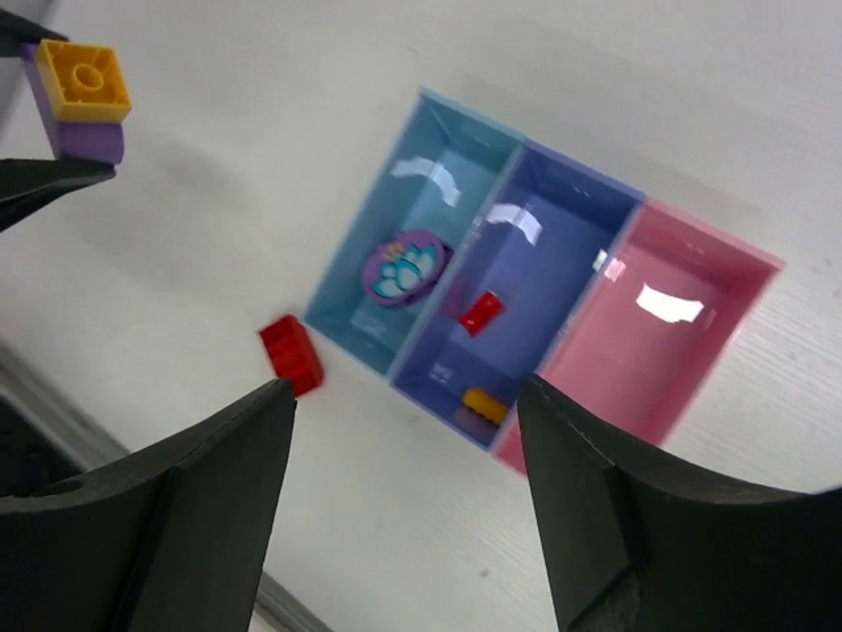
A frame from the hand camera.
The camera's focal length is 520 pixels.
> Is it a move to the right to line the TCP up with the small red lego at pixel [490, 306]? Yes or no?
yes
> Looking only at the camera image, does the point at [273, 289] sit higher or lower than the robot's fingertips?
higher
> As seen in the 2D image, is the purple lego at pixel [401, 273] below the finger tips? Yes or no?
no
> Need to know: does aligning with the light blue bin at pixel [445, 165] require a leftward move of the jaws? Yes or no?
no
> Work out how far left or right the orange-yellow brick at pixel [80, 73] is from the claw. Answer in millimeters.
161 to the left
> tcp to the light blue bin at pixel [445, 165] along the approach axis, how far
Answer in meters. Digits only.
0.251
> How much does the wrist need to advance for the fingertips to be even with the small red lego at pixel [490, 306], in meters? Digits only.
0.152
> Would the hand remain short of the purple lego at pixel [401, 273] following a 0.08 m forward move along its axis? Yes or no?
yes
